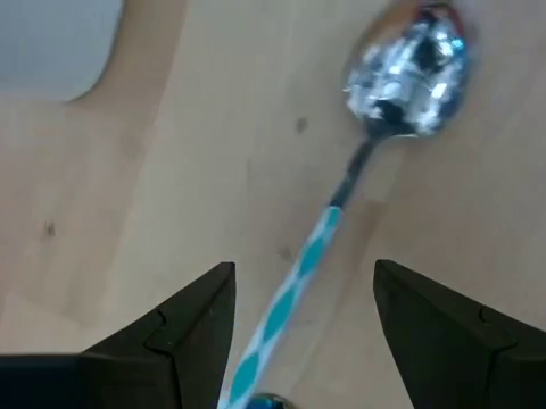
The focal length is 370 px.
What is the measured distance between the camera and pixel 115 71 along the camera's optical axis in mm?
142

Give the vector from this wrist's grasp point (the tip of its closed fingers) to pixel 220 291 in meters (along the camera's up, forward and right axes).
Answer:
(0.000, -0.026, -0.021)

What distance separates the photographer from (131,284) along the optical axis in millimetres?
151

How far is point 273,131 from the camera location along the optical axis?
0.437 ft

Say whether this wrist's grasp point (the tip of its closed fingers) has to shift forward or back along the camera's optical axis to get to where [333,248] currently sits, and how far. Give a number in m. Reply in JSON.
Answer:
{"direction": "forward", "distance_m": 0.024}

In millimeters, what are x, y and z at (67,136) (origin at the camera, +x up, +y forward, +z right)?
(28, 149, -84)

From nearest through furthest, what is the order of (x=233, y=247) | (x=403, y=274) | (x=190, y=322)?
(x=190, y=322)
(x=403, y=274)
(x=233, y=247)

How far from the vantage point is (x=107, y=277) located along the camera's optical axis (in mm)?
153

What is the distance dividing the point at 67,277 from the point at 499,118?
17.6 cm

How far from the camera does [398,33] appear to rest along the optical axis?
12.1 centimetres

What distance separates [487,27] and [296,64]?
0.201 ft

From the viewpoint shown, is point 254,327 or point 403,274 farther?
point 254,327

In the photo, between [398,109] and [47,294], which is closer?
[398,109]

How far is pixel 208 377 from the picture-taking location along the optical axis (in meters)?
0.077

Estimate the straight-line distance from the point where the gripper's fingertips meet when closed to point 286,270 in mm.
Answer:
29

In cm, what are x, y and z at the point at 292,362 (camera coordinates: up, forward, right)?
(-6.1, 14.2, 0.8)

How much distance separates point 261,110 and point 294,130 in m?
0.014

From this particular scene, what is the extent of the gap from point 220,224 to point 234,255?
0.013 meters

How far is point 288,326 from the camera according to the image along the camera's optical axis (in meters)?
0.140

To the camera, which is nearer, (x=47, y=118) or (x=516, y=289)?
(x=516, y=289)

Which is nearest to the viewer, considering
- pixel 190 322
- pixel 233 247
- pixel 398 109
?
pixel 190 322

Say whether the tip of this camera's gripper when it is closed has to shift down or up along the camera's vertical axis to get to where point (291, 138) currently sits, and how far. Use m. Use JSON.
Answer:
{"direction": "up", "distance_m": 0.044}

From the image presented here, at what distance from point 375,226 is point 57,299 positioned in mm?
138

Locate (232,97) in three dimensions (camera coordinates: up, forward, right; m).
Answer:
(0.039, 0.135, -0.015)

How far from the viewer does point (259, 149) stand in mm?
135

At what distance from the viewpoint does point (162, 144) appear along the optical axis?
142 millimetres

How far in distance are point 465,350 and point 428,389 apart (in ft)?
0.060
